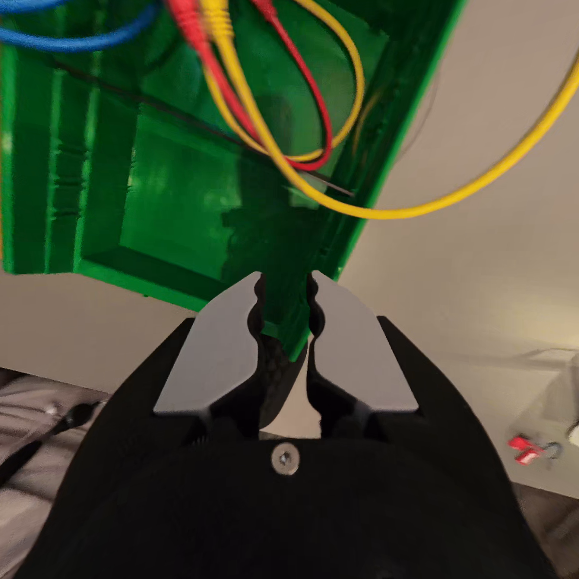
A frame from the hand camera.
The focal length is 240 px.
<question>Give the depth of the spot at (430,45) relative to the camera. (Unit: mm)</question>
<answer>about 137 mm</answer>
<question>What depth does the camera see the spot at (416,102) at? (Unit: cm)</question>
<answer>about 13.9 cm</answer>
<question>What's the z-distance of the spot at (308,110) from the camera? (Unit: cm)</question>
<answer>about 22.1 cm</answer>
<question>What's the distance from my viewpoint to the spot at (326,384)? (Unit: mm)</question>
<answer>about 70 mm</answer>
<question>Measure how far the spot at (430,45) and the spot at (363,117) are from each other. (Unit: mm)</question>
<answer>about 73 mm</answer>
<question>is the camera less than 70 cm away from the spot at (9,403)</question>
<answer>yes</answer>
